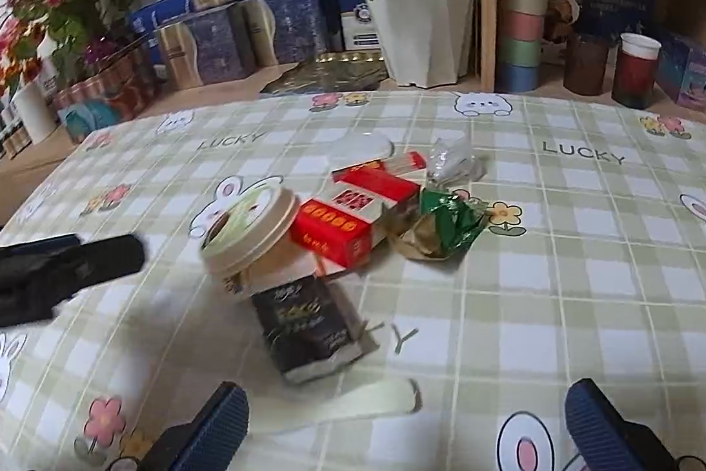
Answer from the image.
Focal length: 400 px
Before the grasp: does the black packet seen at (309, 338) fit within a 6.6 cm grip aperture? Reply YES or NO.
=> YES
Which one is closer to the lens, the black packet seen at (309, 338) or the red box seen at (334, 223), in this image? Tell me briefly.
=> The black packet sits closer.
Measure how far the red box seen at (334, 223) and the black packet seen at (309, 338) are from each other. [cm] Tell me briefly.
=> The distance is about 8.0 cm.
